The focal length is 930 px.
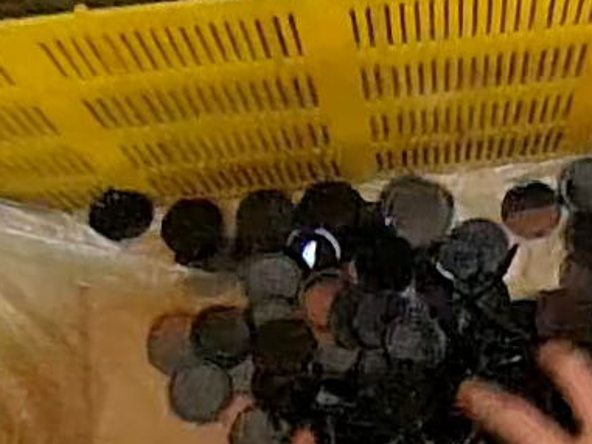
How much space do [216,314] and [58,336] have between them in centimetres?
8.5

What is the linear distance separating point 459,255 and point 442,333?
0.046m

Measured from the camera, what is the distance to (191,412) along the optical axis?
528mm

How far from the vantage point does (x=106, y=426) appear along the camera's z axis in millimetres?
528

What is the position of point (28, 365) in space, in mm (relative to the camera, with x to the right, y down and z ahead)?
(-138, 76, 515)

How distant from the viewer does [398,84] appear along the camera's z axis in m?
0.436

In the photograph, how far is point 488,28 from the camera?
0.394 metres

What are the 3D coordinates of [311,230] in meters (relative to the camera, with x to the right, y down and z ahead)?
(0.011, 0.004, 0.541)

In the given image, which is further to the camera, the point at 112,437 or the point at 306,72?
the point at 112,437

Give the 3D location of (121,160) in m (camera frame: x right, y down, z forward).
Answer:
(-0.088, -0.033, 0.500)

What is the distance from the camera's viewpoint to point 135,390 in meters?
0.538

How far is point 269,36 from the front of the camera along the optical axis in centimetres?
39.5

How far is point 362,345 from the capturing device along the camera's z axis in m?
0.522

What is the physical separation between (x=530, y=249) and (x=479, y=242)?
1.19 inches

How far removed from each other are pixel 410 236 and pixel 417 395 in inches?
3.51

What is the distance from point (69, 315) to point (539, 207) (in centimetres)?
27.2

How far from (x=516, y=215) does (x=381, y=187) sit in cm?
8.1

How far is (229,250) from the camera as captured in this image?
0.543m

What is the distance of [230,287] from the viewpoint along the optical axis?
539mm
